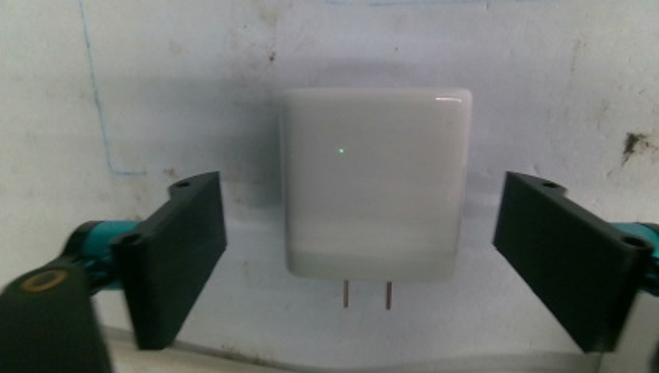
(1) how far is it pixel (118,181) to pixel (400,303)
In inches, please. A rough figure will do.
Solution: roughly 4 in
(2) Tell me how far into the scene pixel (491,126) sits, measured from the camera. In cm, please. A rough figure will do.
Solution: roughly 10 cm
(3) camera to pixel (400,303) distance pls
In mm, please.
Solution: roughly 119 mm
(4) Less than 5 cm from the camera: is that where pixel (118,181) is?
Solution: no
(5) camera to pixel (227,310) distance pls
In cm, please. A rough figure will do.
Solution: roughly 13 cm
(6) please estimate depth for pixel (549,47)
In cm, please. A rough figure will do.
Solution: roughly 10 cm
